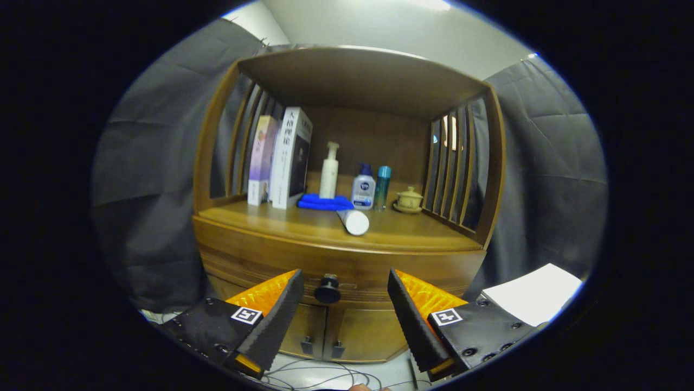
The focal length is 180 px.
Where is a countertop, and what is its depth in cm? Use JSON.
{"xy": [411, 231], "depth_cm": 31.9}
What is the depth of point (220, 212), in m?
0.271
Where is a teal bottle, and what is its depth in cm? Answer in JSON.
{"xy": [382, 187], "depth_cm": 48.2}
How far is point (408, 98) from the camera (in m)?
0.395
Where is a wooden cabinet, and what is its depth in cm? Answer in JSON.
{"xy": [249, 256], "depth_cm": 23.0}
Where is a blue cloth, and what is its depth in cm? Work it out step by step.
Position in the image: (325, 203)
Opposite edges: (299, 200), (353, 204)
Size in the image = sqrt((353 - 299)**2 + (204 - 200)**2) = 54 px
True size ~ 13.3 cm
Depth = focal length * true size / size in the image = 180 * 13.3 / 54 = 44.3 cm
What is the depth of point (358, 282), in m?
0.236
